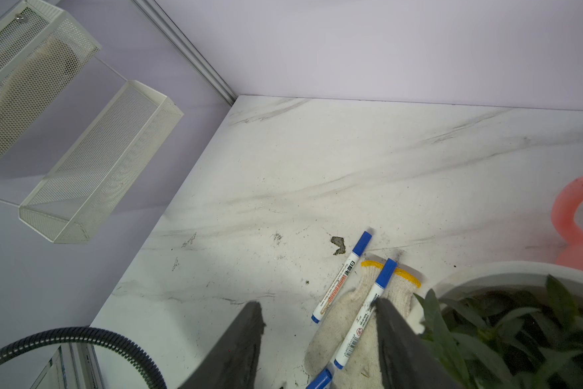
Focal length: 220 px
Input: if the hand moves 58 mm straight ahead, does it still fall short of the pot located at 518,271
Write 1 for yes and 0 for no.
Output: 0
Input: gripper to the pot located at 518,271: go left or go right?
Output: Right.
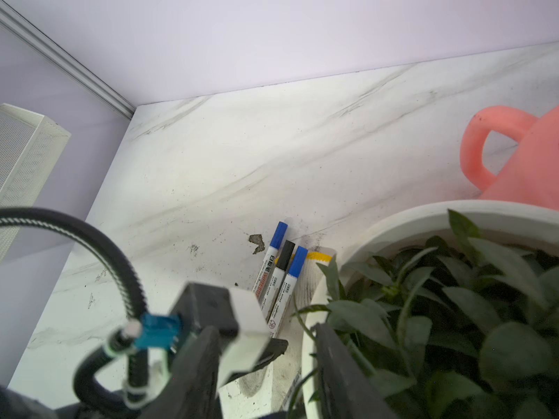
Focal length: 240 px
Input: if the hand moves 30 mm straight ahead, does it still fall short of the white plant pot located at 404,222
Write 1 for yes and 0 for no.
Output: 1
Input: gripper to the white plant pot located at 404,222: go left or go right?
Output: Right.
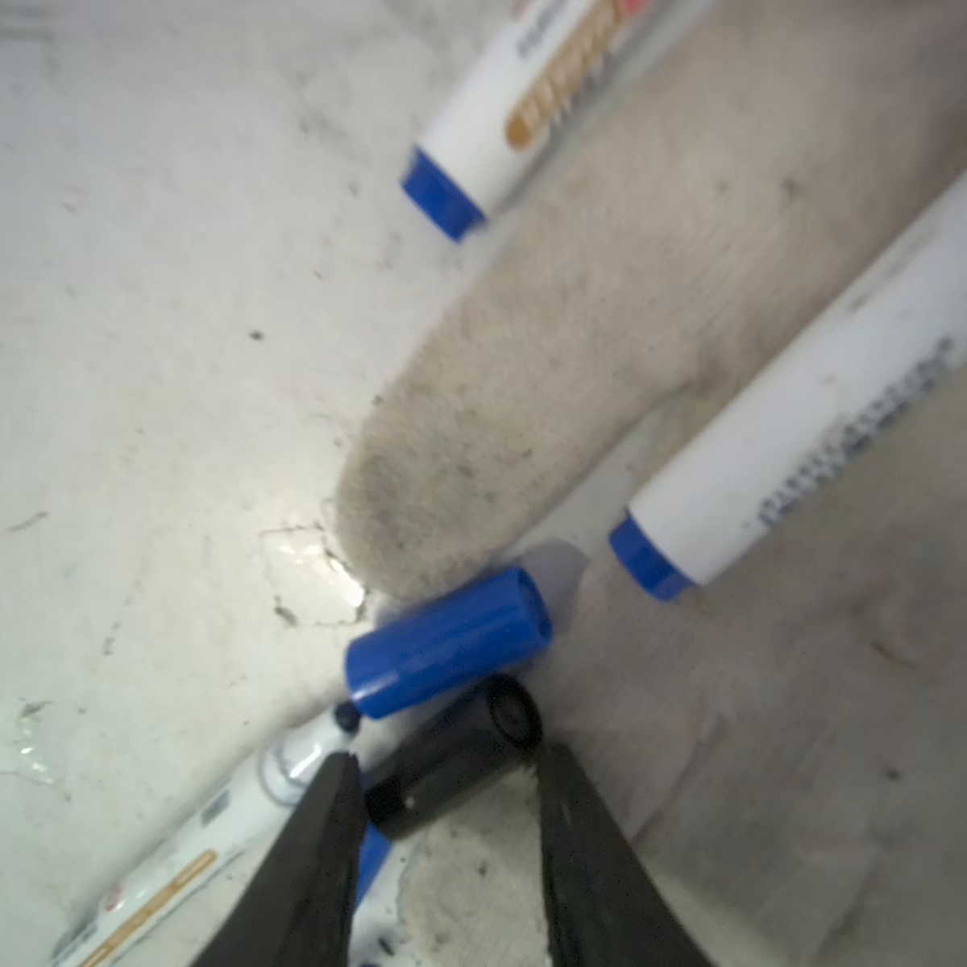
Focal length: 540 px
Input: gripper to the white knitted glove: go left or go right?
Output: Right.
